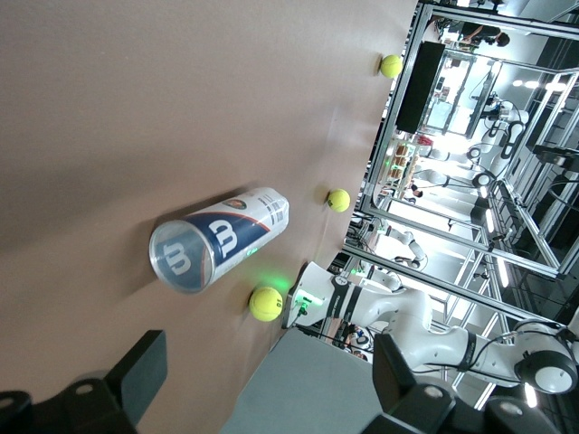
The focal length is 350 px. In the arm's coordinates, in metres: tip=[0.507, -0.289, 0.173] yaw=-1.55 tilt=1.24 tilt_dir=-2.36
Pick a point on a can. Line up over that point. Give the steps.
Can: pixel (194, 249)
Spot straight below the gripper: (12, 228)
Error right in the image: about 0.095 m
Error up in the image: about -0.111 m
Image right, in the arm's axes = (cos(yaw), sin(yaw)) = (cos(-1.55), sin(-1.55)) = (0.021, -1.000)
Image up, in the arm's axes = (-sin(yaw), cos(yaw)) = (1.000, 0.021)
Move = error right * image right + error up * image up = 0.095 * (0.021, -1.000) + (-0.111) * (1.000, 0.021) = (-0.109, -0.097) m
Goal = tip + move = (0.507, -0.289) + (-0.109, -0.097) = (0.398, -0.386) m
Length of the move = sqrt((-0.109)^2 + (-0.097)^2) = 0.146 m
Lined up before moving (within 0.02 m)? 0.146 >= 0.02, so no
